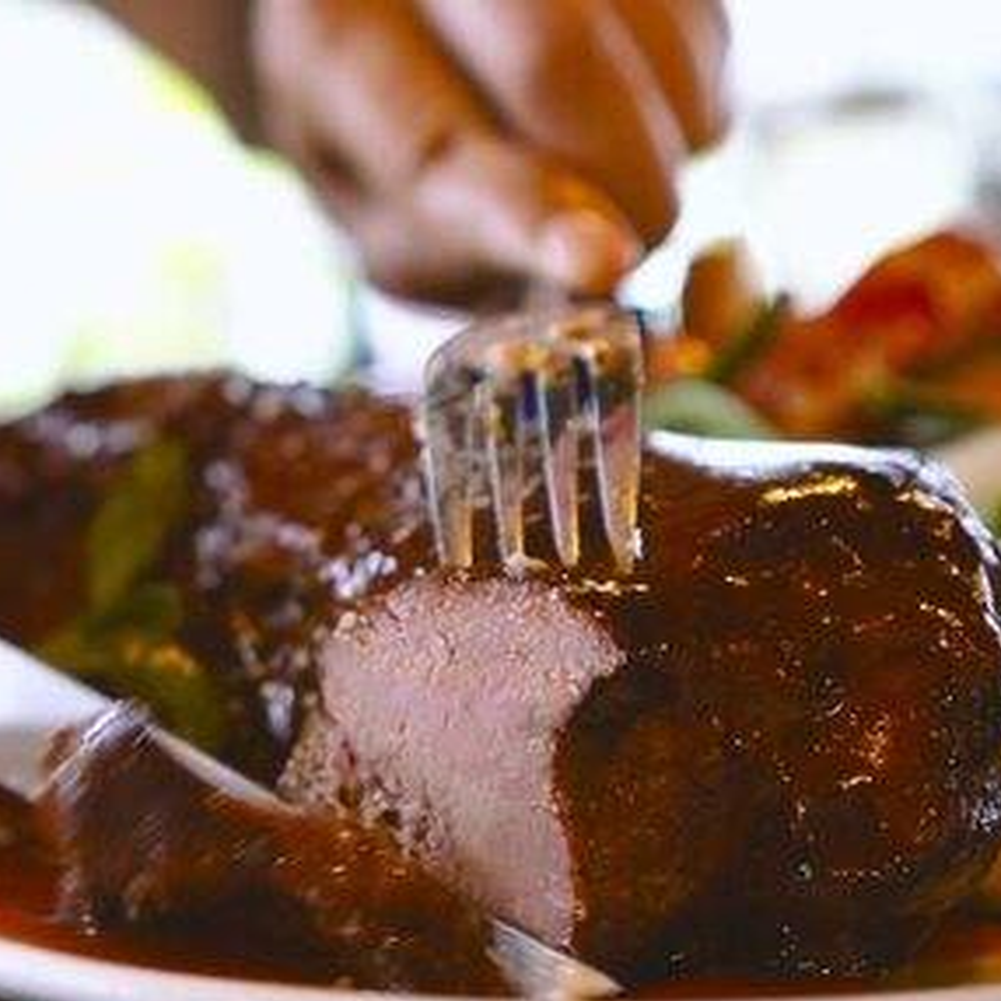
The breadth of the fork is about three centimetres.
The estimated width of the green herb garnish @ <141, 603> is two centimetres.
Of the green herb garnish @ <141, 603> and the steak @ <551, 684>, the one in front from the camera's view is the steak.
